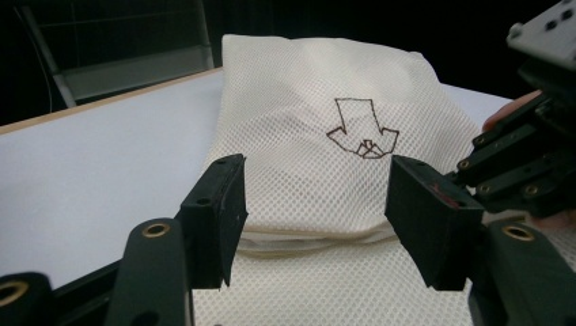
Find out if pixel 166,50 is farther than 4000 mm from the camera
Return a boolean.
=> false
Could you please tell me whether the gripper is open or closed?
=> Open
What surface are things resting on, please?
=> A white tabletop
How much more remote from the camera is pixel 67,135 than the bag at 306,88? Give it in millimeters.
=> 68
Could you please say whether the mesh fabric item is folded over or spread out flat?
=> Folded over
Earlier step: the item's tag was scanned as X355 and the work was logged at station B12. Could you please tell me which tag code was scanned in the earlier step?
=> X355
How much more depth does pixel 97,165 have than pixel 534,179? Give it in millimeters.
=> 132
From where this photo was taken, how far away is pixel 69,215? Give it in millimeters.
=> 243
